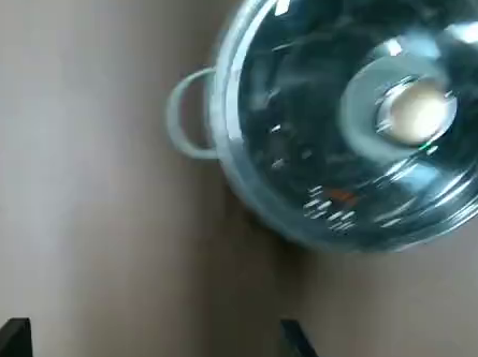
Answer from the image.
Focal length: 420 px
Give the distance from the end effector fingertips to the lid @ (371, 88). Report lengths in cm. A rough figure will do. Spell it out. twenty centimetres
The pale knob @ (416, 113): lateral and vertical shift needed to align the TCP in cm? A rough figure will do. Spell it out. right by fifteen centimetres, then up by eight centimetres
The pale knob @ (416, 113) — how far ahead of the fingertips along the approach axis in cm? A rough figure will do. Spell it out. ten centimetres
